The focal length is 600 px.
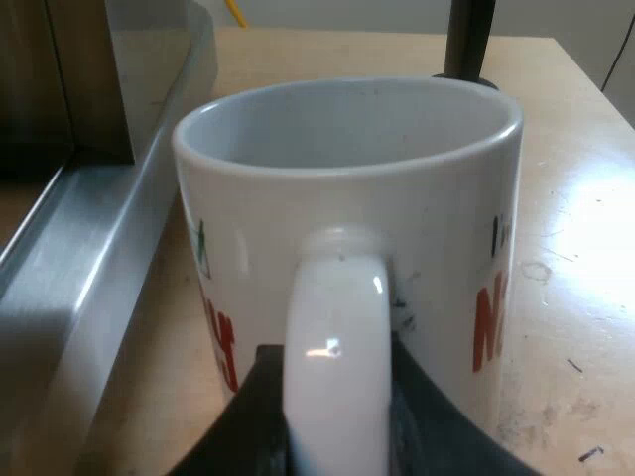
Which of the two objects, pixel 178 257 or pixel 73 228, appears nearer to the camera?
pixel 73 228

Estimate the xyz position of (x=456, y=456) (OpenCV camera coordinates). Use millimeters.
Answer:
(15, 24, 72)

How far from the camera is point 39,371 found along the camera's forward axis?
0.463 feet

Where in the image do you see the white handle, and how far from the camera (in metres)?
(335, 337), 0.092 metres

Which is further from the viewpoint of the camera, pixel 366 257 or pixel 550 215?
pixel 550 215

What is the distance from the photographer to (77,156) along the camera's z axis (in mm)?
209

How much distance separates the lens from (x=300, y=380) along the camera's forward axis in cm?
8.7

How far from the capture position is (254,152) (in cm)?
17.1

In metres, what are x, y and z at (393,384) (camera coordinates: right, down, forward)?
(0.010, 0.020, 0.089)

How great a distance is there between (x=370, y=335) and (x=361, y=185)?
3.6cm

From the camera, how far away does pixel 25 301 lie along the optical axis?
15.3 cm

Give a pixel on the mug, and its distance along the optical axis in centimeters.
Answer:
(348, 188), 11.7 centimeters

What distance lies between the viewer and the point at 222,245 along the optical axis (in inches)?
5.10

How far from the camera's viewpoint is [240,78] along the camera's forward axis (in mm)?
398

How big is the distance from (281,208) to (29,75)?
134mm

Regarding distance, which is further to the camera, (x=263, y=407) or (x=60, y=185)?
(x=60, y=185)

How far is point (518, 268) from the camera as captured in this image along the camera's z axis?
0.850 feet

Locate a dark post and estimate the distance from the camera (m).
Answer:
[466,40], 0.372 m

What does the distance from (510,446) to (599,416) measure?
35 mm

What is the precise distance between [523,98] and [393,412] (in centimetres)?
35.2
